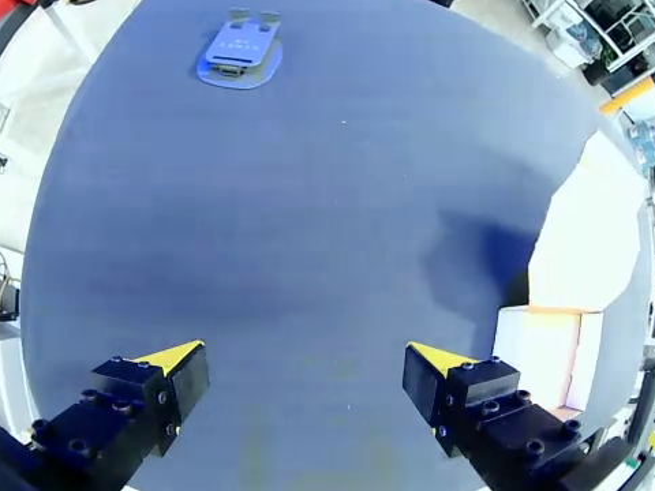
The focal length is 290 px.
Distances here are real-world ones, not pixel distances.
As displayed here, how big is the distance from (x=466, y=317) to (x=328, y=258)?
0.144 m

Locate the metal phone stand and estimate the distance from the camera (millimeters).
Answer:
(238, 51), 222 millimeters

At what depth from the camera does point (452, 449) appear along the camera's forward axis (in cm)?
6.6

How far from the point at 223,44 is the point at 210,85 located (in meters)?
0.047

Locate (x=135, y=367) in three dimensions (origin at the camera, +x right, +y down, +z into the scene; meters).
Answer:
(-0.060, 0.039, 0.070)

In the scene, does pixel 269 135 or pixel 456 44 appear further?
pixel 456 44

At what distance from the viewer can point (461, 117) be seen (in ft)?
0.902

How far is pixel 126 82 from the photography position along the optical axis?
8.49 inches

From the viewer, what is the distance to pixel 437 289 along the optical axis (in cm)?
24.3

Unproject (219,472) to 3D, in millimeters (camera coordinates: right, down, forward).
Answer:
(-95, 210, 190)

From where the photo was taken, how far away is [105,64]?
0.212 m

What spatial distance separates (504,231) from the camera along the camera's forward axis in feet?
0.869

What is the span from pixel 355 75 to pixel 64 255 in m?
0.340

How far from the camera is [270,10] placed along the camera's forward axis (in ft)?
0.840

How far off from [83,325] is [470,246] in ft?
1.216

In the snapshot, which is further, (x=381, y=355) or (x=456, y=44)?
(x=456, y=44)

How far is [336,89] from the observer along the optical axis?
252 millimetres
